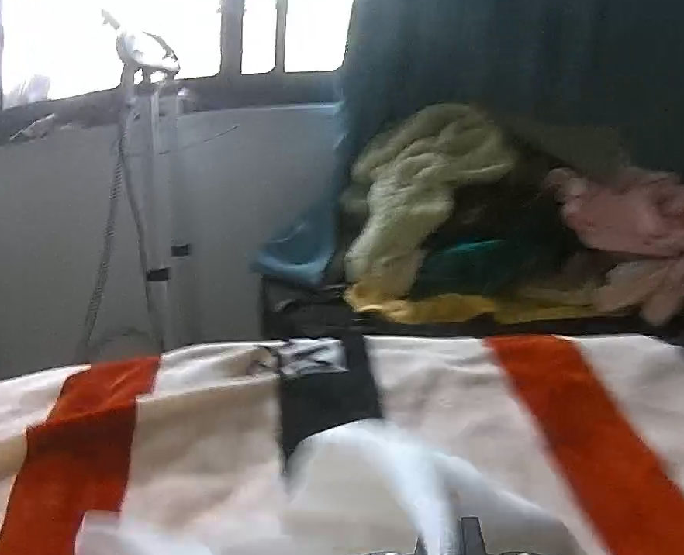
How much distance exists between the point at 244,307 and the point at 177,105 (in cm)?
57.9

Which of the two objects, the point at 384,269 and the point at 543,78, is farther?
the point at 543,78

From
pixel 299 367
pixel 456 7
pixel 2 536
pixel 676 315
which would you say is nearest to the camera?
pixel 2 536

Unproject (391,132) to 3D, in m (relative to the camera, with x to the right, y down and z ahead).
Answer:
(0.115, -0.372, 1.449)

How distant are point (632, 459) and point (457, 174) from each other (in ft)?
3.121

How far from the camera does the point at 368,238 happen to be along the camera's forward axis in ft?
4.046

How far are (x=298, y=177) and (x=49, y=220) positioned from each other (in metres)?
0.709

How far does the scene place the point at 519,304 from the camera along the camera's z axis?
1.140 m

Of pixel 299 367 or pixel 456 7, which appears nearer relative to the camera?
pixel 299 367

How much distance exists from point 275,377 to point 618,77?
158.9cm

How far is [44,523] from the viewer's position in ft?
1.037

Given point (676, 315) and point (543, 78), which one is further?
point (543, 78)

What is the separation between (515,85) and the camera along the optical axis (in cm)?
154.0

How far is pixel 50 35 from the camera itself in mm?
1479

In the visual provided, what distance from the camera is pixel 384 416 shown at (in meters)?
0.449

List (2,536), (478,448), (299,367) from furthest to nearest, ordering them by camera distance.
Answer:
(299,367), (478,448), (2,536)

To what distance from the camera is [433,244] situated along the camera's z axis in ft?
3.935

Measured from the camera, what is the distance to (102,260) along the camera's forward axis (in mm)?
1446

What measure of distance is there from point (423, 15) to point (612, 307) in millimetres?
909

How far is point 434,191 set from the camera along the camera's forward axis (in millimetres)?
1236

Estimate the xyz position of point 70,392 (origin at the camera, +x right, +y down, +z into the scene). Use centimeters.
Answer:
(-22.6, 8.2, 43.2)

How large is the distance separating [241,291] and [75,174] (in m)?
0.585

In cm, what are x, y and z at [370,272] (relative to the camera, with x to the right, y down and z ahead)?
(5.9, -1.0, 121.4)
